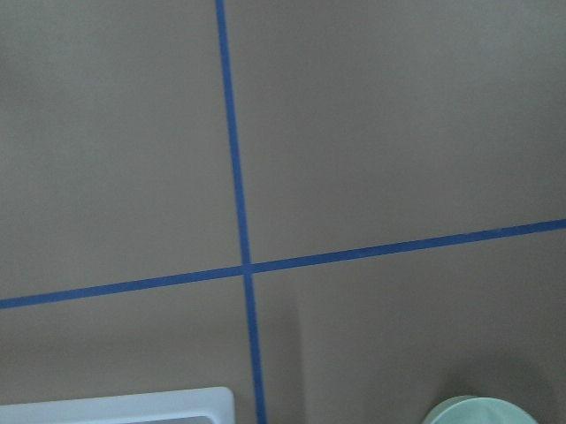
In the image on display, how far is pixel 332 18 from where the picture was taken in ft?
1.528

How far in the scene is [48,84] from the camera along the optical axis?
18.68 inches

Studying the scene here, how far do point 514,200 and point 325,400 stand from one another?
0.286 m

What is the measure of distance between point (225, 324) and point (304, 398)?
0.360 feet

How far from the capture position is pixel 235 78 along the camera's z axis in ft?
1.522

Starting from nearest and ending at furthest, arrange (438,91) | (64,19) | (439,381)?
1. (439,381)
2. (438,91)
3. (64,19)

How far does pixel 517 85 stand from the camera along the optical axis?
0.446m

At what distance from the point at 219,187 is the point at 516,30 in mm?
371

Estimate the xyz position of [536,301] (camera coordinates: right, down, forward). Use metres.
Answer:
(0.258, 0.089, 0.418)

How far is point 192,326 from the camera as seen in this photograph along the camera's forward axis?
0.433 m

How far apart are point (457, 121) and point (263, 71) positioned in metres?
0.221

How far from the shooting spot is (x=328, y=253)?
1.428ft

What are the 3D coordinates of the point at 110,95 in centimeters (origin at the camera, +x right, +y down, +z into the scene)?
(-19.8, -13.5, 46.9)

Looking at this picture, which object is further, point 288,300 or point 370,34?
point 370,34

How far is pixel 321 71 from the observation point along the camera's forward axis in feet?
1.507

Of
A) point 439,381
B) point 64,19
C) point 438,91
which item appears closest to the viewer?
point 439,381

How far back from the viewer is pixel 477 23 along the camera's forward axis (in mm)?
456

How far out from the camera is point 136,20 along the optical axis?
478 millimetres

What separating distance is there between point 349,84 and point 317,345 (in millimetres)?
284

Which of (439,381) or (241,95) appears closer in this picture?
(439,381)

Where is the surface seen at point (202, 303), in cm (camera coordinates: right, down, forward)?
(-8.5, 9.4, 43.6)

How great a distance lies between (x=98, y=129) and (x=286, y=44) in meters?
0.233

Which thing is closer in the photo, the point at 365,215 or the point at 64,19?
the point at 365,215
